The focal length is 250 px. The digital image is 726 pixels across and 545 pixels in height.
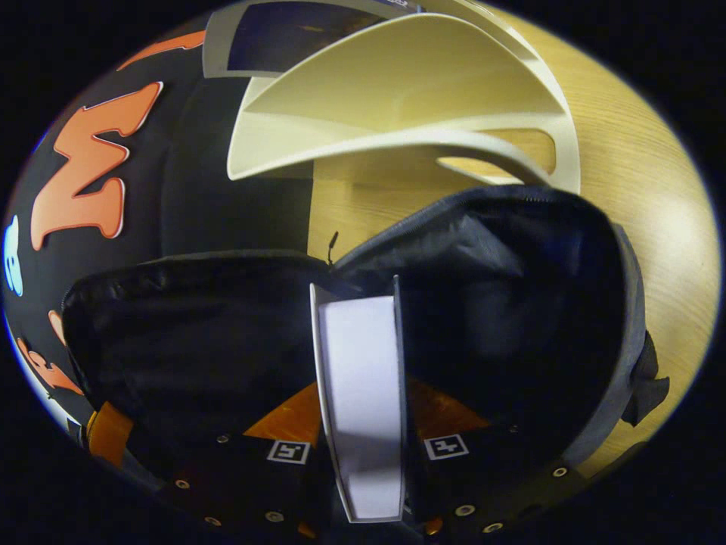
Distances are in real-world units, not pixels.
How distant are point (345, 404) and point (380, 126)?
30.1cm

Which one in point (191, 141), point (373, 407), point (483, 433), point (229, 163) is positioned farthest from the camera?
point (191, 141)

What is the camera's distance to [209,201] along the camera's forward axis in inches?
14.30

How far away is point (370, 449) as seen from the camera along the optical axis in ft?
0.27

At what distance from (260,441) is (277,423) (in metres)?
0.02

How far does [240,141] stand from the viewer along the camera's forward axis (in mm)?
175

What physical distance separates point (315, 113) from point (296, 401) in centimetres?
28.4

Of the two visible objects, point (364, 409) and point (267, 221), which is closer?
point (364, 409)

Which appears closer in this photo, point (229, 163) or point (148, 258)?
point (229, 163)

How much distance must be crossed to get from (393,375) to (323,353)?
3.2cm

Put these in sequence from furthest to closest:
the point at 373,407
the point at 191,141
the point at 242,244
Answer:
the point at 242,244 → the point at 191,141 → the point at 373,407

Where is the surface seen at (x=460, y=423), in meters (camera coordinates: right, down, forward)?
(0.041, 0.070, 0.076)

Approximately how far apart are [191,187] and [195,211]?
0.173 ft

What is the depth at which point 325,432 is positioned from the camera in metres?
0.08

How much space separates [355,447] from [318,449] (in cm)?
2.3

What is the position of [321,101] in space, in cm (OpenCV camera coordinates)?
(-4.1, -20.2, 19.0)

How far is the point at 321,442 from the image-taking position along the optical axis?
0.249 feet

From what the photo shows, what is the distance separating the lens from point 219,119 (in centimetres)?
30.2

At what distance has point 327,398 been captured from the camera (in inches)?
3.71

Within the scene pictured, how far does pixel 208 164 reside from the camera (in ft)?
1.09

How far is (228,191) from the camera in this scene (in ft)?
1.25

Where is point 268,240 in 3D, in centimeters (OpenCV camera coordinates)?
(-19.8, -7.7, 48.0)

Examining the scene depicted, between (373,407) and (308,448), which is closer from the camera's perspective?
(308,448)
